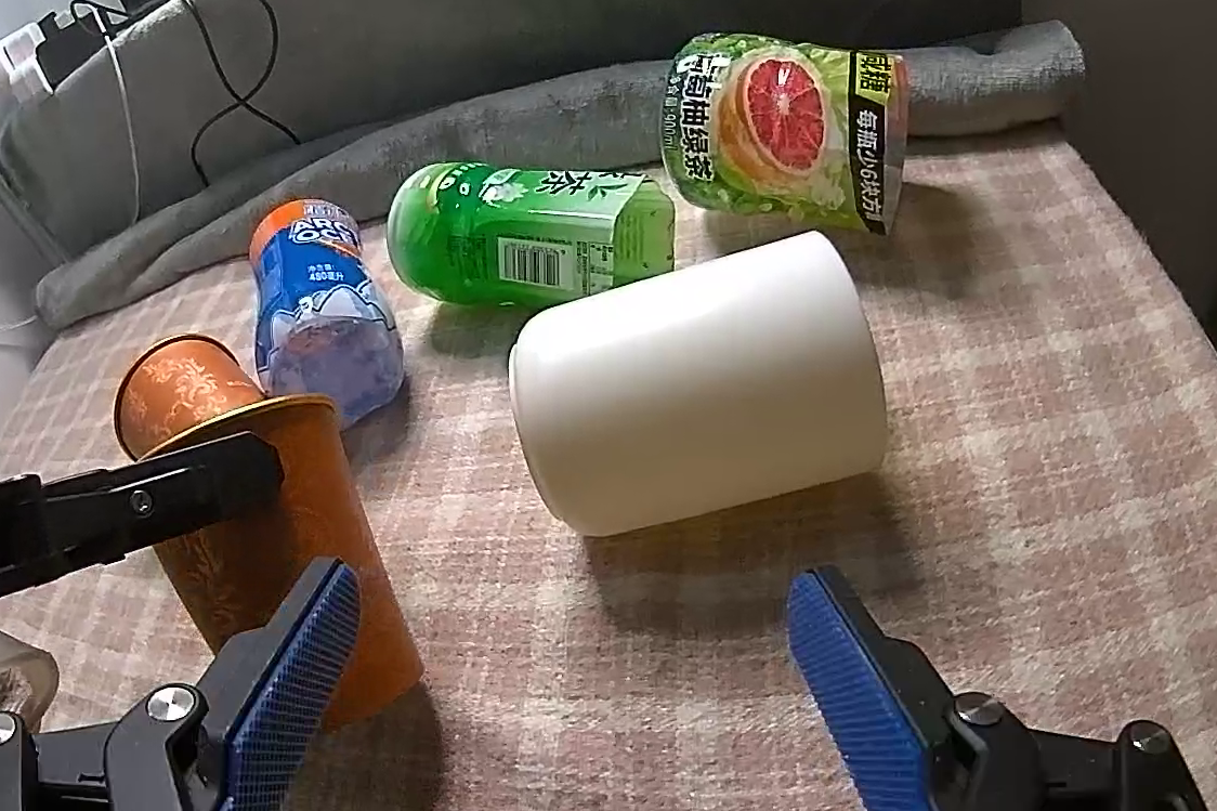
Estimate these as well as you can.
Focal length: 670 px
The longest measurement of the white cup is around 3.7 in.
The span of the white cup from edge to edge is 2.6 in.
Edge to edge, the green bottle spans 2.2 in.
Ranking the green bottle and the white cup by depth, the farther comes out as the green bottle.
